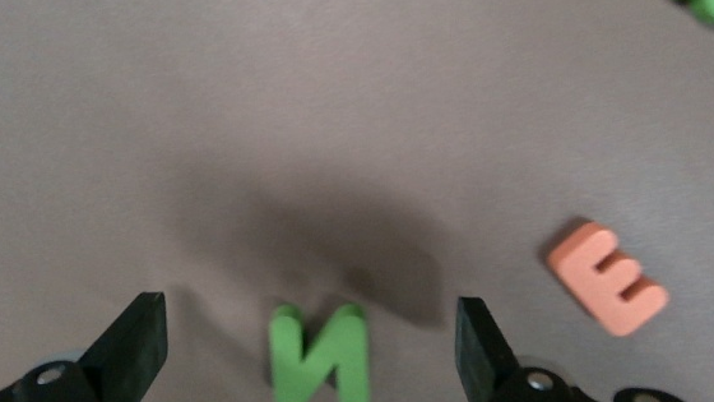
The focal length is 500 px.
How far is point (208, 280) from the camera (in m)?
0.161
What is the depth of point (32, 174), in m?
0.161
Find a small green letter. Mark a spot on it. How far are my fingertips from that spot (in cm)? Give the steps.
Where the fingertips would meet: pixel (312, 320), depth: about 16.4 cm
Small green letter: pixel (341, 345), depth: about 15.5 cm
Forward = object depth - fingertip depth = 15.5 - 16.4 = -0.9 cm
Right of the fingertips: about 1.0 cm
Down from the fingertips: about 0.4 cm
Straight-line distance = sqrt(forward^2 + right^2 + down^2) = sqrt((-0.9)^2 + 1.0^2 + 0.4^2) = 1.4 cm
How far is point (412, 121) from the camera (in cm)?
15.3
